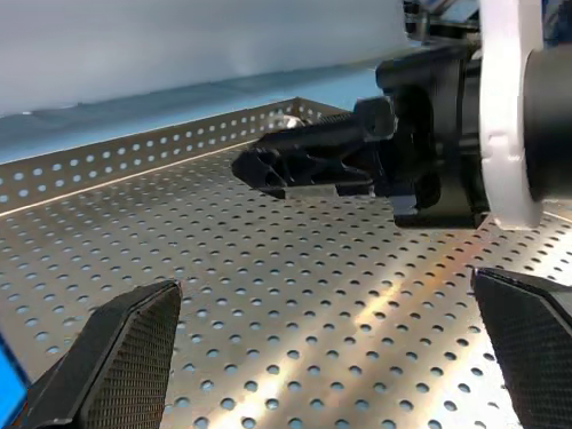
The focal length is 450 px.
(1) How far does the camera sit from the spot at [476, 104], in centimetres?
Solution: About 12.9 centimetres.
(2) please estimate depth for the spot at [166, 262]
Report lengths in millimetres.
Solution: About 310 millimetres.
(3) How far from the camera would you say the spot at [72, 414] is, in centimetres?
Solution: About 5.9 centimetres.
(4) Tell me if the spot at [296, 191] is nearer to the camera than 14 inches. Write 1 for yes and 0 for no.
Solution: 1
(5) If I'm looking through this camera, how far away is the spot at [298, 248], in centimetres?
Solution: About 32.8 centimetres.
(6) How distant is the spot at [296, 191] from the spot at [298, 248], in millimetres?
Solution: About 116 millimetres.
